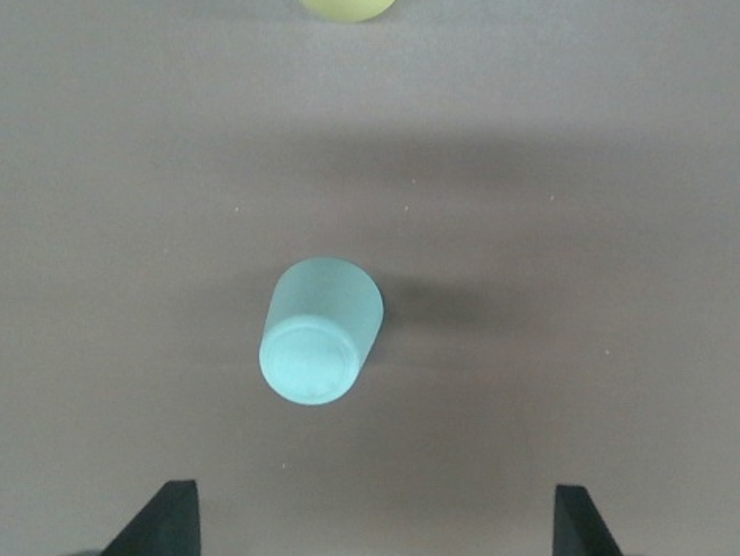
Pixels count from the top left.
- Do you think point (22,400) or the mint cup at (320,331) is closer to the camera?
- the mint cup at (320,331)
- Please report the distance between the lens and point (186,111).
- 0.387 metres
- Checking: how far is point (256,55) from my camera right now?
- 0.371 metres
- From where this photo was taken, how far away is point (523,189)?
- 0.381 metres
- What's the depth to point (453,75)?
- 0.363 metres
- So is point (475,261) further from the camera than 0.6 metres, would you say?
- no
